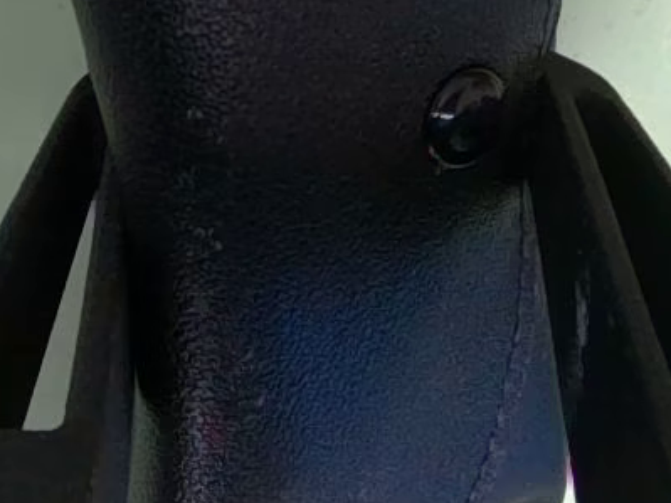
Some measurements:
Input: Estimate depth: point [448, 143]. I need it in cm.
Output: That's 10.9 cm.
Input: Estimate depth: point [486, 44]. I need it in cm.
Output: That's 10.6 cm.
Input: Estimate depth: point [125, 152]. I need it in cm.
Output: That's 10.1 cm.
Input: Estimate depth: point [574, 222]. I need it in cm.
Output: That's 10.7 cm.
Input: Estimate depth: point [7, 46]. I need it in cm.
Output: That's 12.3 cm.
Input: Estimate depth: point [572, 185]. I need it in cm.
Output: That's 10.7 cm.
